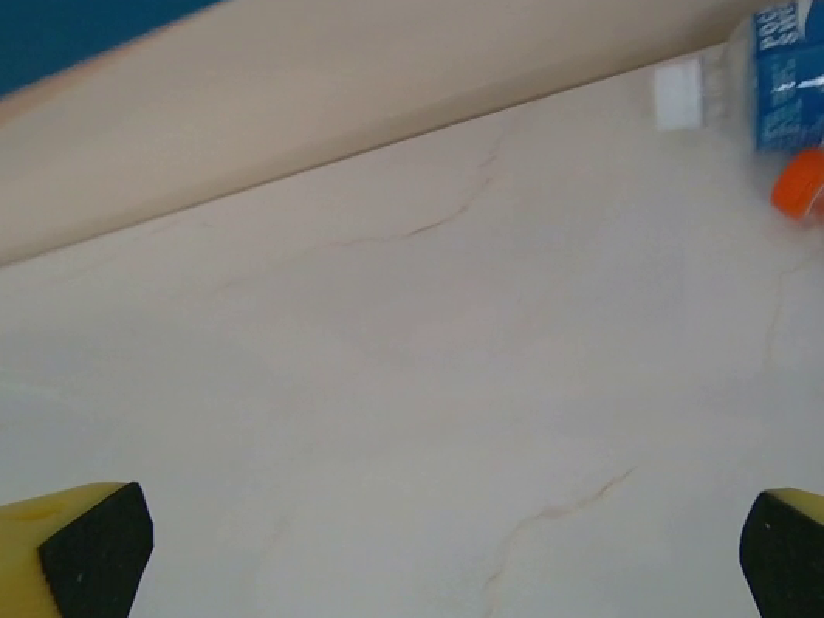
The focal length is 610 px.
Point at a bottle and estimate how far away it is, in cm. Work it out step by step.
Pixel: (820, 70)
Edge pixels: (786, 3), (817, 145)
Size in the image = √((817 - 786)² + (145 - 3)²) = 145 px
Real size ≈ 6.1 cm
Distance = focal length × real size / size in the image = 610 × 6.1 / 145 = 25.7 cm
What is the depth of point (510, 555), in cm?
27.5
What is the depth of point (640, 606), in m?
0.25
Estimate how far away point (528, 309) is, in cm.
31.1
